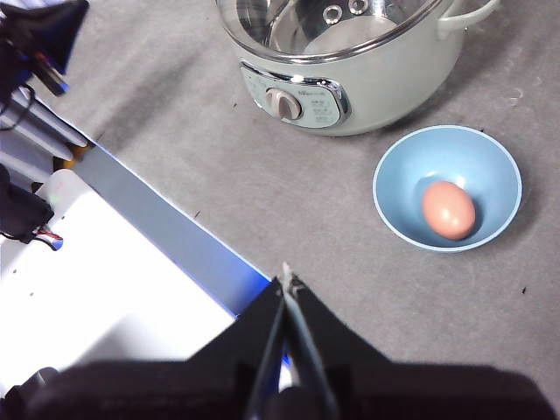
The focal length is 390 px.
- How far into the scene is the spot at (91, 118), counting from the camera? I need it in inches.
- 23.4 inches.
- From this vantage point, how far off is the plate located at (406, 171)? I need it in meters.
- 0.388 meters.
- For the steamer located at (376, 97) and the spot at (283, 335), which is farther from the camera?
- The steamer located at (376, 97).
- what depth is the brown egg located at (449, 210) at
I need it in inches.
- 13.8 inches.
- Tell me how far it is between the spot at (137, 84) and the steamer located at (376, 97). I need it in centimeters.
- 39.0 centimeters.
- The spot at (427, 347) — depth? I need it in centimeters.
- 35.3 centimeters.
